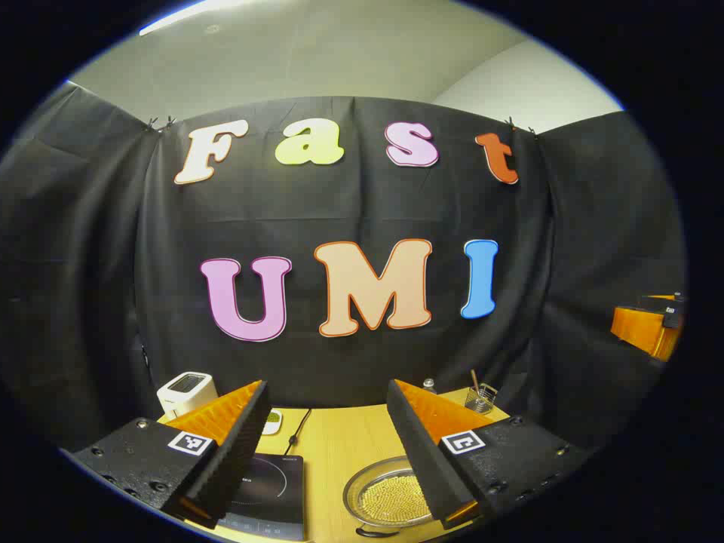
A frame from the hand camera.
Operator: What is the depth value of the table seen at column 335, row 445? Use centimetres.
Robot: 50.4 centimetres
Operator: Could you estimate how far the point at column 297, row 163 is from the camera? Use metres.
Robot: 0.675 metres
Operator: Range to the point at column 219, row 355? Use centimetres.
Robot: 64.9 centimetres
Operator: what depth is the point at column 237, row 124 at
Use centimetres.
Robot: 66.9 centimetres
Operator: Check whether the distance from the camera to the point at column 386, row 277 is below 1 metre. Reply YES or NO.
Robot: YES
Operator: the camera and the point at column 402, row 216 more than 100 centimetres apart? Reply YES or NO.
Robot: NO
